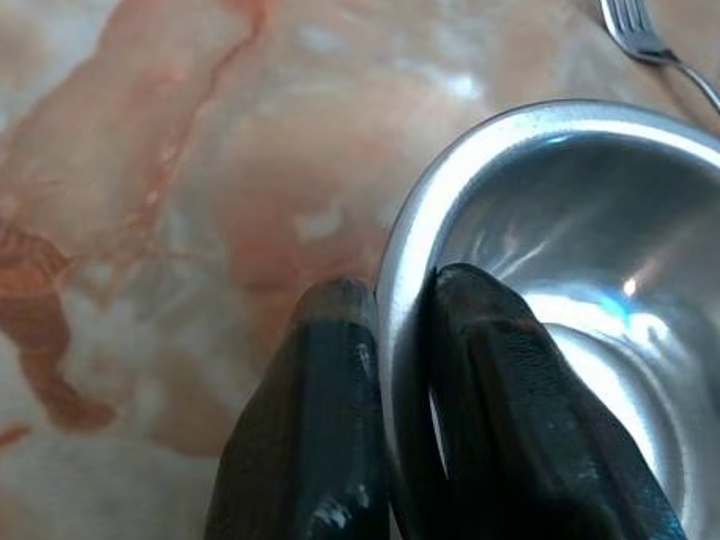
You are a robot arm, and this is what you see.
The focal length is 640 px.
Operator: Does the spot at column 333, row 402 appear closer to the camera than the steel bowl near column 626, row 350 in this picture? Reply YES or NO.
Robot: YES
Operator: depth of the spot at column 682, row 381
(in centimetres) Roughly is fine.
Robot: 14cm
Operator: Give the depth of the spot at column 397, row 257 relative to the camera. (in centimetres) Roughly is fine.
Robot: 10cm
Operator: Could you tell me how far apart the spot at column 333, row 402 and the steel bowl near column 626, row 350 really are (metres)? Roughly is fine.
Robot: 0.11m
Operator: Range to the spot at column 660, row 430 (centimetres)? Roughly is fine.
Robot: 14cm
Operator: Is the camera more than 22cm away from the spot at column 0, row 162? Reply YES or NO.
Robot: NO
